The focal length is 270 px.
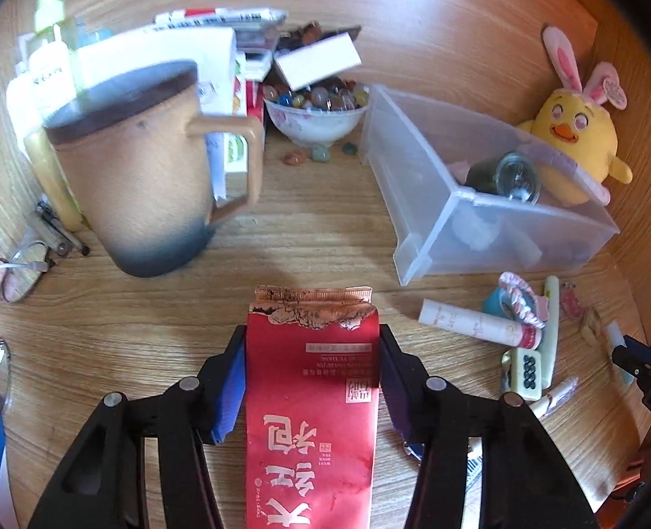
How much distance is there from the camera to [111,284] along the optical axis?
0.143 meters

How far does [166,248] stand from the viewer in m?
0.136

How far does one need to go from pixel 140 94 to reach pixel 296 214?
0.462 ft

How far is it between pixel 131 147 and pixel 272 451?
13.8 centimetres

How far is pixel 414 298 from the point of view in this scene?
6.63 inches

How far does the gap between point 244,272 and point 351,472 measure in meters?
0.127

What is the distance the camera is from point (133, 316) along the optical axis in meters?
0.134

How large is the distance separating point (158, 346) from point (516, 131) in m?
0.395

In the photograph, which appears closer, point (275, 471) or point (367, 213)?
point (275, 471)

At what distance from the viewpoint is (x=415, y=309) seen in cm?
16.4

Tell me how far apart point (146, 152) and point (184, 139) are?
2.1 centimetres

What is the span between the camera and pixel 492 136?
0.243 m

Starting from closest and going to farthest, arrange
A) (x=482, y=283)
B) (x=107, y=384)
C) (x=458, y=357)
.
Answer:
(x=107, y=384) → (x=458, y=357) → (x=482, y=283)

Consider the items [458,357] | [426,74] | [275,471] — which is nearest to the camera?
[275,471]

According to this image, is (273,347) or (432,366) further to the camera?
(432,366)

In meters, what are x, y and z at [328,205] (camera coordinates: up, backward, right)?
(0.047, -0.212, 0.003)

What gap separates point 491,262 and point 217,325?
0.624 ft

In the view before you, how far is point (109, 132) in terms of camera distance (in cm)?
7.4

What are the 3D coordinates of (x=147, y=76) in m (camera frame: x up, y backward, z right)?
(0.093, -0.088, -0.086)

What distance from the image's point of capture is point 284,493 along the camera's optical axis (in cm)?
8.1

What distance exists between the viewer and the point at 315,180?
9.05 inches

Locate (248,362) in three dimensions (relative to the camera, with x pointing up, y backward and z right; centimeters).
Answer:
(-3.9, -10.0, -3.0)

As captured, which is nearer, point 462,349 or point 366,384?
point 366,384
